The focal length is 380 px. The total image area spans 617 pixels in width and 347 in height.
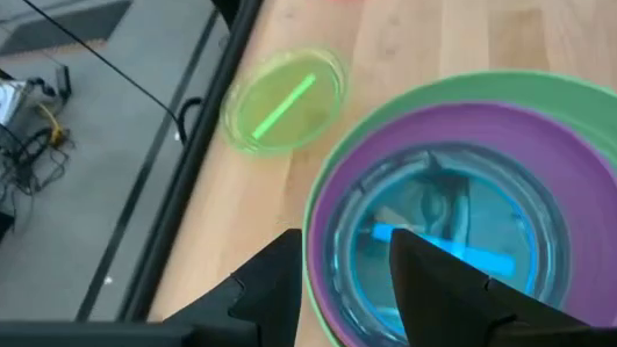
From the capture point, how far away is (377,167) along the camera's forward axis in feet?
0.974

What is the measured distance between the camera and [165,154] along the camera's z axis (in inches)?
77.50

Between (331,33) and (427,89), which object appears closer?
(427,89)

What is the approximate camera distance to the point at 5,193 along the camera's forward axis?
2305mm

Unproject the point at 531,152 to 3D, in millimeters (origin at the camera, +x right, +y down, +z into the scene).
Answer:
(149, -14, 248)

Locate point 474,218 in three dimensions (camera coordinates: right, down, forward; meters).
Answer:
(0.117, 0.032, 0.261)

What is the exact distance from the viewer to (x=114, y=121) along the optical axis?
230.8 centimetres

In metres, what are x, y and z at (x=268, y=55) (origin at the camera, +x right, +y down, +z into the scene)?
(-0.051, -0.154, 0.496)

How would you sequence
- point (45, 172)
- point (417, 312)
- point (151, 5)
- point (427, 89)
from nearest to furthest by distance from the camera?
point (417, 312), point (427, 89), point (45, 172), point (151, 5)

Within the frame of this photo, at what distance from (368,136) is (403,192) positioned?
2.03 inches

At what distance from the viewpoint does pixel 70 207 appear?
6.709ft

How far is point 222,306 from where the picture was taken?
0.062m

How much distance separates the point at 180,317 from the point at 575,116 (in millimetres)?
316

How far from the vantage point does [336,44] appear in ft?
1.502

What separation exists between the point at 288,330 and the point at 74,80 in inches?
127.99

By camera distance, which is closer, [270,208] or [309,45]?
[270,208]

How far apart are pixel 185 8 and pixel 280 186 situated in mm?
2676

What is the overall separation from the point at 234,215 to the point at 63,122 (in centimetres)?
266.9

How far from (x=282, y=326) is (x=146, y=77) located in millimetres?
2591

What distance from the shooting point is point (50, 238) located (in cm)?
197.0

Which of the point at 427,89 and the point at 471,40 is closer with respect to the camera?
the point at 427,89

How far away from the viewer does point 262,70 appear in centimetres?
48.2

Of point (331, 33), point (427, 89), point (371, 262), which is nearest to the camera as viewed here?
point (371, 262)
